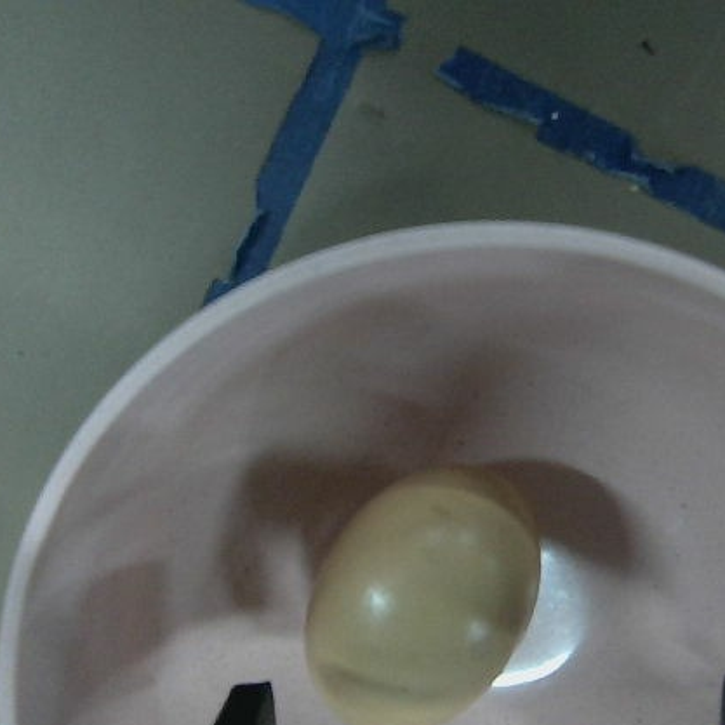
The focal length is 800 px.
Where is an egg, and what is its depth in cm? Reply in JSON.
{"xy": [423, 595], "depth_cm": 14.8}
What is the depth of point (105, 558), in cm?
13.1
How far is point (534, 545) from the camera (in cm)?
15.3
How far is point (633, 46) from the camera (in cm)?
16.8
